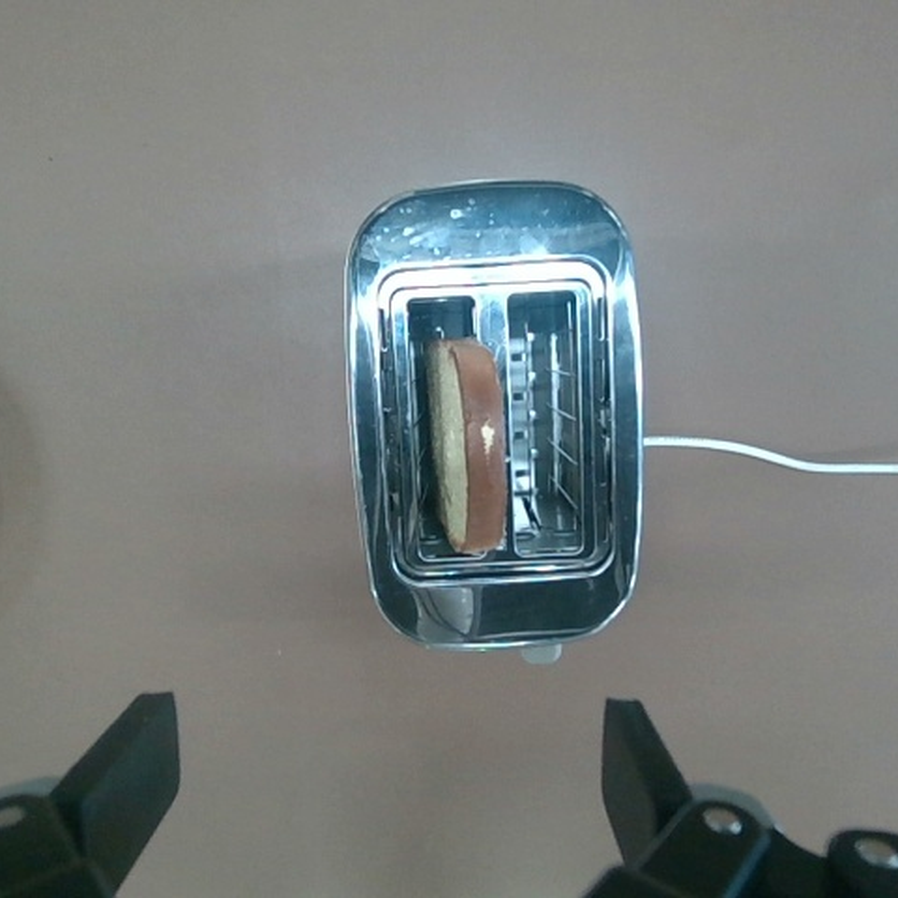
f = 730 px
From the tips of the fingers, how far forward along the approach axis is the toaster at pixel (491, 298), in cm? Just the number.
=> 22.4
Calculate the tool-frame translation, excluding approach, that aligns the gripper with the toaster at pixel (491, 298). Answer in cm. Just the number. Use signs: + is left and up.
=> (-3.6, 11.4)
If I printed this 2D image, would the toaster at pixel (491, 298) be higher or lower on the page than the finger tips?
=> higher
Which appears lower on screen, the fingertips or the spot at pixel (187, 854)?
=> the spot at pixel (187, 854)
